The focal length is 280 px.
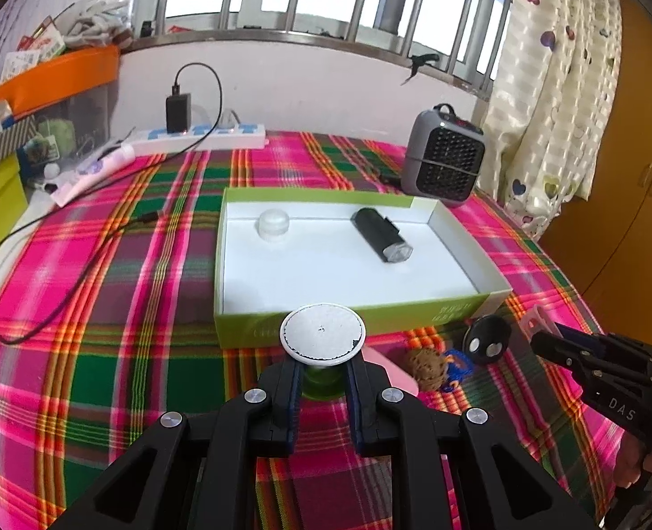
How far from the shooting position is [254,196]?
9.72 inches

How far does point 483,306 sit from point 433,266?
7.0 centimetres

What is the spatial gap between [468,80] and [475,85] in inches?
1.29

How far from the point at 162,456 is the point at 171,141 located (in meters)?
0.446

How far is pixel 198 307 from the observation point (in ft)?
0.588

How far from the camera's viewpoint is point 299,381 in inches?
3.48

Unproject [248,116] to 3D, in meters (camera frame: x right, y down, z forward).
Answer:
(-0.165, -0.321, 0.521)

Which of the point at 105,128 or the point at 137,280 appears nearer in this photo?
the point at 137,280

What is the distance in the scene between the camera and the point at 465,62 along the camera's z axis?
573 millimetres

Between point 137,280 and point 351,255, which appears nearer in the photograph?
point 137,280

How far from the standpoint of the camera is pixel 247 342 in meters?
0.158

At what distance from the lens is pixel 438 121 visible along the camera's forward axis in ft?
0.969

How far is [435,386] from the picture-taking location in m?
0.149

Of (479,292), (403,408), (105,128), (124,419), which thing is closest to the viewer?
(403,408)

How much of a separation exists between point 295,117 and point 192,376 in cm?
56.5

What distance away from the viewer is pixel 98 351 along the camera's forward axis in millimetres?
133

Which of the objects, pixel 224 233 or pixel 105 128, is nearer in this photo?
pixel 224 233

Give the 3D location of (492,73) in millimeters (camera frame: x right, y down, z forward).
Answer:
(474, -545, 536)

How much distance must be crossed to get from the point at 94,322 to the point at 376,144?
1.906 feet

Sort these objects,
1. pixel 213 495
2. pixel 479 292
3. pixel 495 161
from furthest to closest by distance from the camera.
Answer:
pixel 495 161
pixel 479 292
pixel 213 495

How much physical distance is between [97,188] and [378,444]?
15.85 inches

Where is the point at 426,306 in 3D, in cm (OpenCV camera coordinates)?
(6.8, 2.8, 17.7)

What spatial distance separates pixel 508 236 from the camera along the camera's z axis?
36.8 cm
